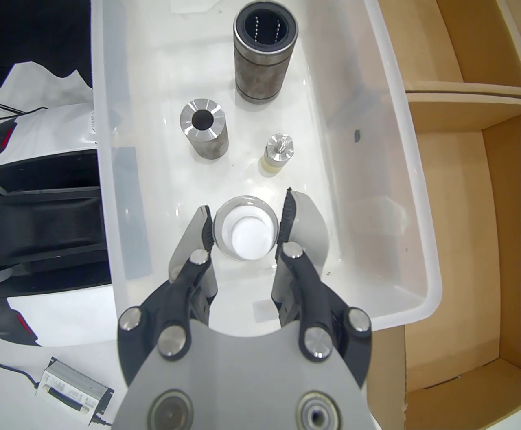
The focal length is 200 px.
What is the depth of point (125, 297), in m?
0.11
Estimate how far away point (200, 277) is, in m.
0.08
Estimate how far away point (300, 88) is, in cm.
21.8
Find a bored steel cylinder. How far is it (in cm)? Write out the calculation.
Pixel: (205, 134)
Edges: (183, 131), (226, 126)
Size in the image = √((226 - 183)² + (131 - 126)²) = 43 px
Physical size ≈ 3.6 cm
Depth = focal length × physical size / size in the image = 200 × 3.6 / 43 = 16.7 cm
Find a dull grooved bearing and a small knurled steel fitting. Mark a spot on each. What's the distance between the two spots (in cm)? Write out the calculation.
Dull grooved bearing: at (263, 69), depth ≈ 16.1 cm
Small knurled steel fitting: at (278, 155), depth ≈ 16.7 cm
Gap in the image plane ≈ 7.3 cm
Depth gap = 16.7 - 16.1 = 0.6 cm
Distance = √(gap in the image plane² + depth gap²) = √(7.3² + 0.6²) = 7.3 cm
